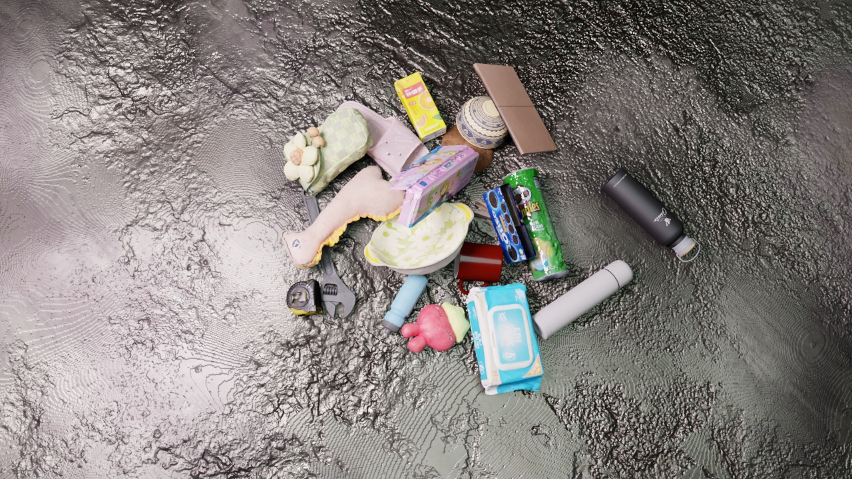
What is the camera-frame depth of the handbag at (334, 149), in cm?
116.9
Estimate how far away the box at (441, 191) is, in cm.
115.9
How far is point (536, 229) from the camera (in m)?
1.173
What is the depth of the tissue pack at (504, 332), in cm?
115.4
